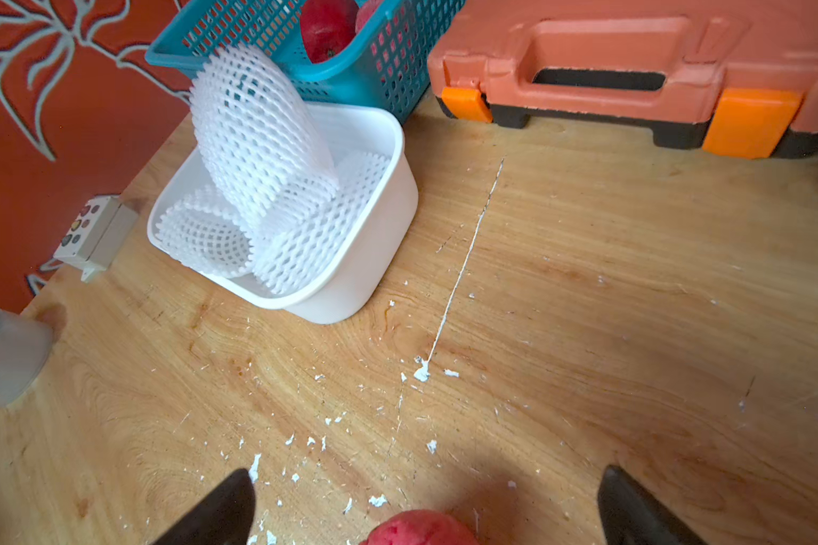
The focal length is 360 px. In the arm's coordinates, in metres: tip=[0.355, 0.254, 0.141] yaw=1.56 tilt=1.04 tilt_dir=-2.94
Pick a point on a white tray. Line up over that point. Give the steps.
White tray: pixel (355, 127)
Spot straight below the gripper: (507, 500)
Gap right in the picture: about -0.088 m
Gap up in the picture: about 0.251 m
Picture right, in the arm's axes = (cos(yaw), sin(yaw)) = (cos(1.56), sin(1.56)) = (0.011, 1.000)
Picture up, in the arm's axes = (-sin(yaw), cos(yaw)) = (-1.000, 0.011)
Move = gap right * picture right + gap up * picture up = -0.088 * (0.011, 1.000) + 0.251 * (-1.000, 0.011) = (-0.252, -0.085) m
Target = tip + move = (0.355, 0.254) + (-0.252, -0.085) = (0.103, 0.169) m
Distance to move = sqrt((-0.252)^2 + (-0.085)^2) = 0.266 m
Lined up already (within 0.02 m)? 0.266 >= 0.02, so no
